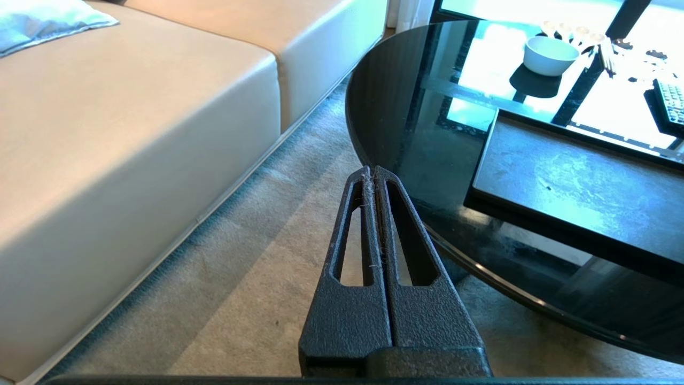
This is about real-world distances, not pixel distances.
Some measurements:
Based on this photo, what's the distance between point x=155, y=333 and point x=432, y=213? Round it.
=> Roughly 0.68 meters.
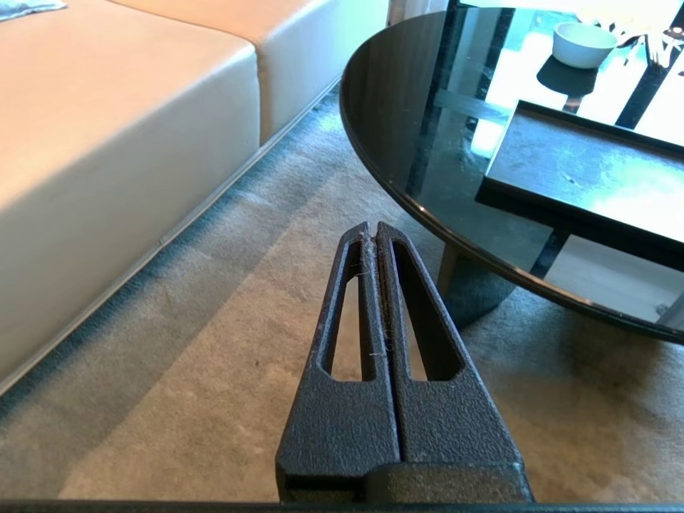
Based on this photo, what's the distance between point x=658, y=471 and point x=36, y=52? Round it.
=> Roughly 1.32 meters.
